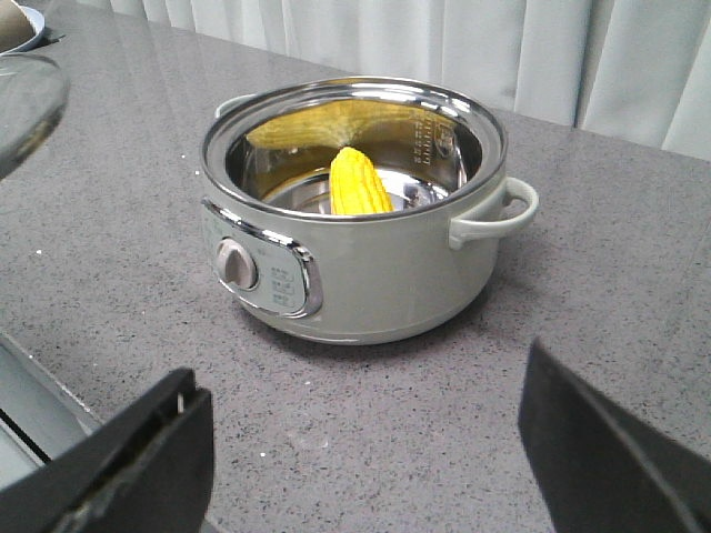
The camera depth at pixel (487, 99) is 0.779 m.
Measured from the camera, pixel (513, 235) is 0.546 m away.
From the camera's viewpoint, the farther of pixel (80, 410) and pixel (664, 239) is pixel (664, 239).
The distance of pixel (543, 91) from pixel (242, 347) is about 0.524 m.
